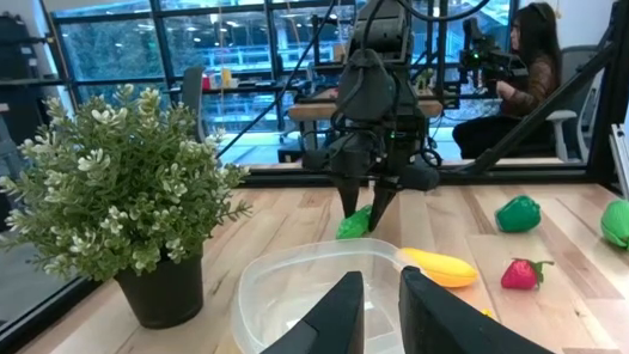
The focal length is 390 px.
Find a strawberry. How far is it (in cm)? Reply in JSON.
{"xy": [523, 276], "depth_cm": 41.1}
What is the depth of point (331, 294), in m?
0.09
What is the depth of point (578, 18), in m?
3.07
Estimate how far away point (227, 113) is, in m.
3.56
